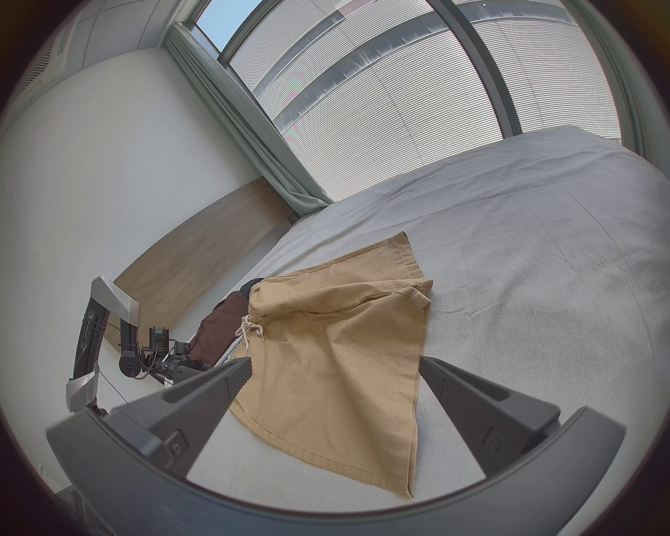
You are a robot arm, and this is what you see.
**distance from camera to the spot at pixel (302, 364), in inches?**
It's about 10.3 in away.

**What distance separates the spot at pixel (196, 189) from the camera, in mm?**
The camera is 939 mm from the spot at pixel (196, 189).

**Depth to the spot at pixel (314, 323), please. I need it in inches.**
The spot at pixel (314, 323) sits about 12.8 in away.

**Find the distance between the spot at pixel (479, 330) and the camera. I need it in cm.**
Approximately 16.3 cm.

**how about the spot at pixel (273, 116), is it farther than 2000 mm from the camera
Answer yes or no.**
no

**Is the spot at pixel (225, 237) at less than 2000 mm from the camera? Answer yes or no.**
yes

